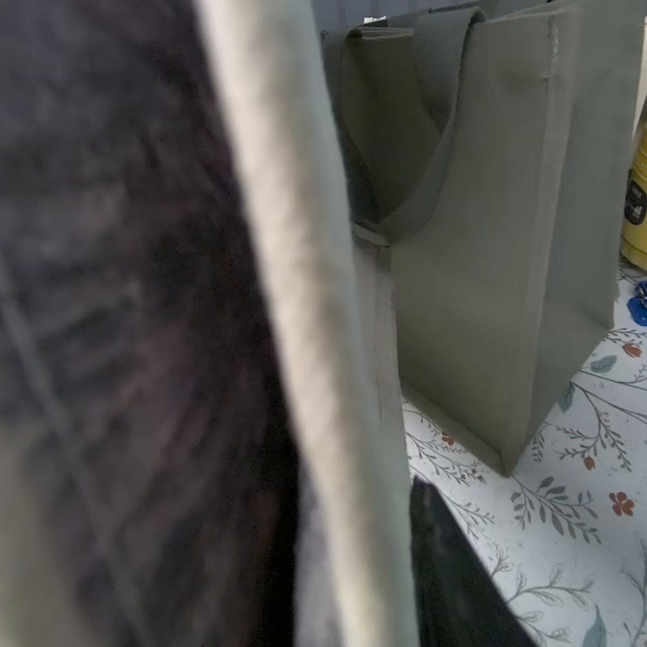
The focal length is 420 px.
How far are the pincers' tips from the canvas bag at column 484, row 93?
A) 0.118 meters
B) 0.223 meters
B) 0.223 meters
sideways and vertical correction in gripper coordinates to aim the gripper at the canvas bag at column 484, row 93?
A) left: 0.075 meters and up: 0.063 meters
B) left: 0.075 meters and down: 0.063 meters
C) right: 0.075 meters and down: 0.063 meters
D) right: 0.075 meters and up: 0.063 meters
D) right: 0.075 meters and up: 0.063 meters
